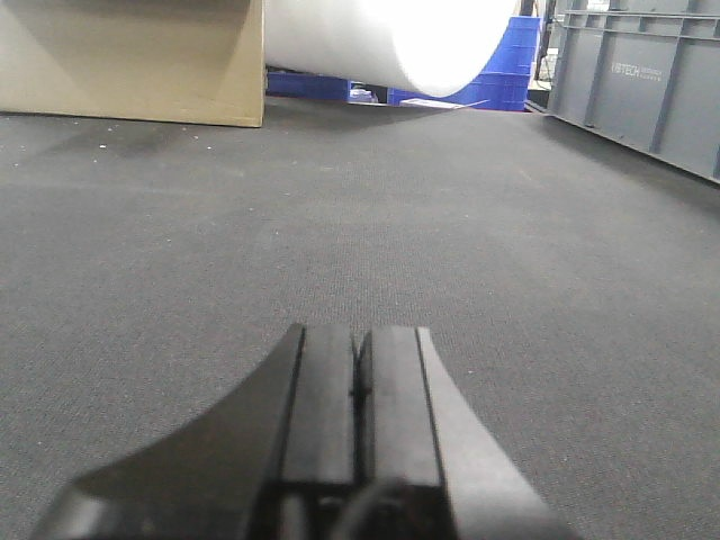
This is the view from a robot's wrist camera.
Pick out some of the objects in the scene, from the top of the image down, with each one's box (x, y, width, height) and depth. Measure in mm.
- white cylindrical roll: [264, 0, 252, 97]; 1095 mm
- cardboard box: [0, 0, 264, 126]; 933 mm
- gray plastic crate: [549, 0, 171, 181]; 934 mm
- blue plastic crate: [483, 17, 58, 57]; 1487 mm
- blue plastic crate: [266, 72, 85, 29]; 1300 mm
- blue plastic crate: [388, 73, 142, 38]; 1517 mm

